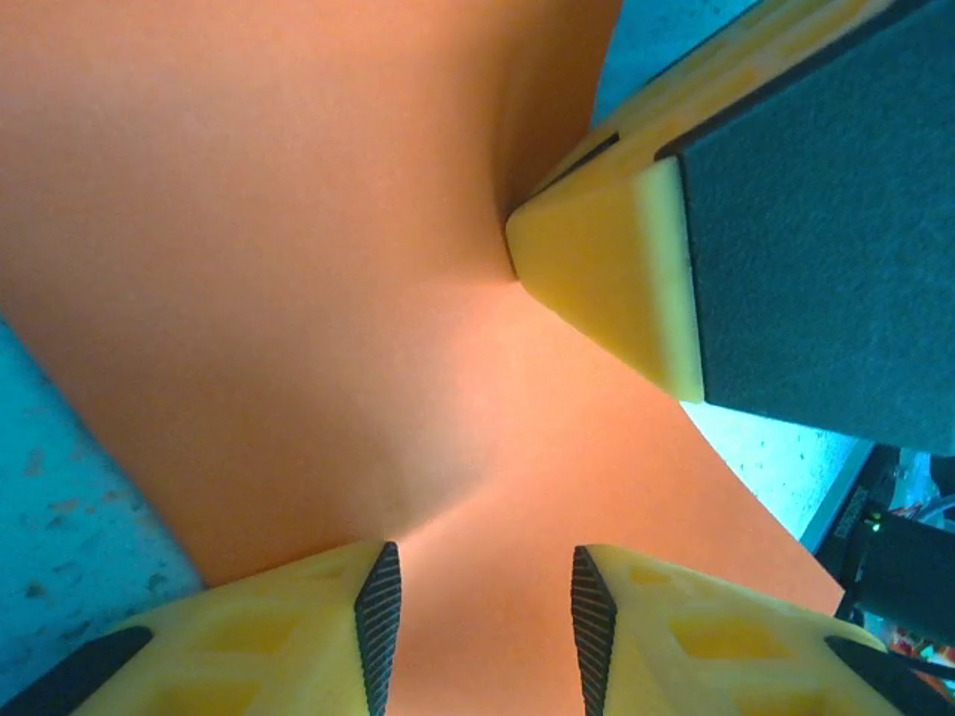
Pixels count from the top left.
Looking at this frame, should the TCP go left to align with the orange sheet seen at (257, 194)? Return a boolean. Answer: true
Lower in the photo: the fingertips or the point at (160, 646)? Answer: the point at (160, 646)
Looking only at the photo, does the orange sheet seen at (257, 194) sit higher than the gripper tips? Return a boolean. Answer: true
